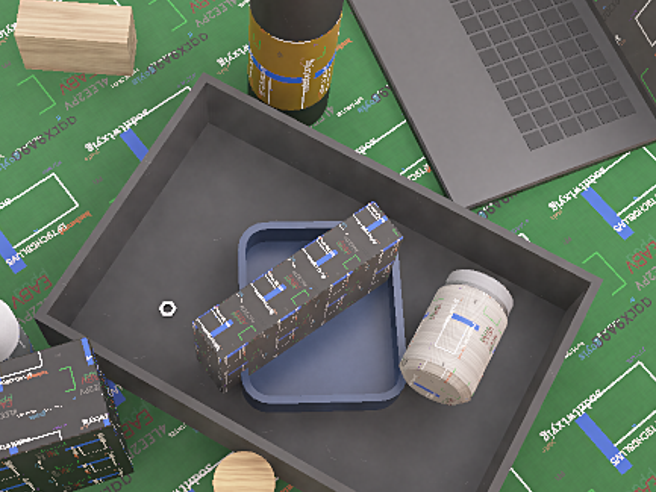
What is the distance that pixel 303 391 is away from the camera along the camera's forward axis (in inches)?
35.71

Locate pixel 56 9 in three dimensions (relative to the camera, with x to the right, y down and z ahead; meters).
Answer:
(-0.245, -0.214, 0.970)

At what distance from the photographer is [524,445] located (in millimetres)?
911

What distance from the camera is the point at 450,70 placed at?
1030mm

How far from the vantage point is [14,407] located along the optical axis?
713 mm

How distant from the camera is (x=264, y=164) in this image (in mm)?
988

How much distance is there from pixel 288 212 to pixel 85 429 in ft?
1.07

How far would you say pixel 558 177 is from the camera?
100.4 cm

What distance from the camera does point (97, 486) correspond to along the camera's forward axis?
34.20 inches

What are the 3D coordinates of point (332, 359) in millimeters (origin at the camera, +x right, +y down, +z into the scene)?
(4, 97, 920)

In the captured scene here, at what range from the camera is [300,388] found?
2.978 feet

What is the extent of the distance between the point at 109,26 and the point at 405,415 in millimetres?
433

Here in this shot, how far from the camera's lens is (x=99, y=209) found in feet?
3.15

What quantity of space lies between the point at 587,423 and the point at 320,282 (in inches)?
10.61

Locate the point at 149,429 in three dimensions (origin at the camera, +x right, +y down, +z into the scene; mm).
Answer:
(-149, 153, 890)
